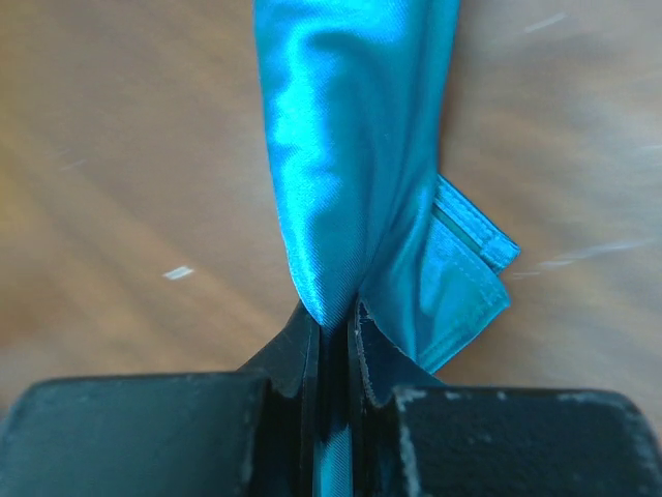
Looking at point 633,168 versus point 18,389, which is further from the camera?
point 18,389

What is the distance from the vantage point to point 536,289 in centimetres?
13.1

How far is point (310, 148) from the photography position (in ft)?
0.366

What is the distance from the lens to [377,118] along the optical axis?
0.113 metres

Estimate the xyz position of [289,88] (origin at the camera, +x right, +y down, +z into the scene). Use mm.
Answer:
(-14, -46, 112)

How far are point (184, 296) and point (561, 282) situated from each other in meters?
0.159

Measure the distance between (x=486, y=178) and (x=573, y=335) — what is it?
0.059 m

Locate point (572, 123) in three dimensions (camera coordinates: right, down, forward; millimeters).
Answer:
(65, -37, 113)

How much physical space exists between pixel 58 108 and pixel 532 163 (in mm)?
204

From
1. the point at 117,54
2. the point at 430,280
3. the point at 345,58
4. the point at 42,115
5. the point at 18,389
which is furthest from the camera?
the point at 18,389

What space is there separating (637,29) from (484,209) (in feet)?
0.191

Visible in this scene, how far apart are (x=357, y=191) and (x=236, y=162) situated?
67mm

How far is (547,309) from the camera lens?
13.1cm

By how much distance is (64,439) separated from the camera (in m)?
0.031

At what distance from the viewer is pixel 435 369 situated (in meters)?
0.143

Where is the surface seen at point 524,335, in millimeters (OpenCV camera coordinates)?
(63, 27, 137)

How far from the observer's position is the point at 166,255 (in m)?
0.190

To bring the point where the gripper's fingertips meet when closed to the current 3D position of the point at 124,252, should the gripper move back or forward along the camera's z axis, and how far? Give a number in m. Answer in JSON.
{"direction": "forward", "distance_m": 0.051}

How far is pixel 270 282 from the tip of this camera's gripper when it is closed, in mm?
36

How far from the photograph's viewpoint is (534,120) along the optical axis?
0.381 ft

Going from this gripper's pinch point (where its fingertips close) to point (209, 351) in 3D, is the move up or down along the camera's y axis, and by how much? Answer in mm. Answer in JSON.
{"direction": "down", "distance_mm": 29}

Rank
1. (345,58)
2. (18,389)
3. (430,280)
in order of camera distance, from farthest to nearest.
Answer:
1. (18,389)
2. (430,280)
3. (345,58)

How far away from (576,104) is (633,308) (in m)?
0.063

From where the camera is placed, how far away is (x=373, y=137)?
0.113 m

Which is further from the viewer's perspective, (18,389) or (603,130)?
(18,389)

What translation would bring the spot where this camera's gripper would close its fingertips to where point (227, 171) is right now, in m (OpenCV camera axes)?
(-0.043, -0.051, 0.013)

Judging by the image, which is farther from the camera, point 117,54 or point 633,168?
point 117,54
